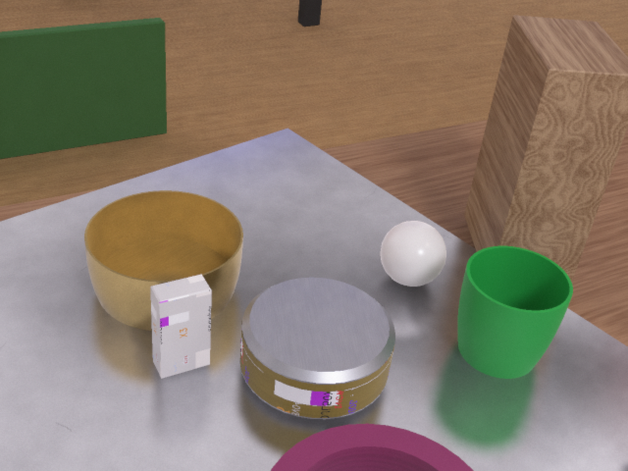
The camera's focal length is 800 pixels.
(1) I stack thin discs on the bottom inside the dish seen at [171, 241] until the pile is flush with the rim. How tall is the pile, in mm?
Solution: 36 mm
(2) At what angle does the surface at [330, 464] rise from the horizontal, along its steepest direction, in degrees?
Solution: 90°
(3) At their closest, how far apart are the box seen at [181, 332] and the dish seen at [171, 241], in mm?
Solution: 14 mm
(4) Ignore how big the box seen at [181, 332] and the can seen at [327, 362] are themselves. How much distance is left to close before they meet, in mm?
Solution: 17 mm
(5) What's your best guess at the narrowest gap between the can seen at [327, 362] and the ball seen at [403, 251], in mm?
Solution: 44 mm
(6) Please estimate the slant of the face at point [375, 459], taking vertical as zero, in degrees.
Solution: 0°
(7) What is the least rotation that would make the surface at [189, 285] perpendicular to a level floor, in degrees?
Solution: 90°
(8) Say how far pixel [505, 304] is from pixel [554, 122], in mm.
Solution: 115 mm
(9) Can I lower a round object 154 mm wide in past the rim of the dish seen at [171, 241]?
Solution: no
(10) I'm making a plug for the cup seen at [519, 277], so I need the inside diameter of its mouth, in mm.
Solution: 56 mm
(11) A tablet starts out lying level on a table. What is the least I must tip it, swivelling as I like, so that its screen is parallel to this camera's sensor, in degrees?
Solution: 55°
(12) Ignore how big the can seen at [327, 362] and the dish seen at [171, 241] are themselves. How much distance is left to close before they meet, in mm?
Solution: 24 mm
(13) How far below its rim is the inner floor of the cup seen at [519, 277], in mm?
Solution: 53 mm
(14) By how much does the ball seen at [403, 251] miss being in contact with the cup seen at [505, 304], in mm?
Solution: 30 mm
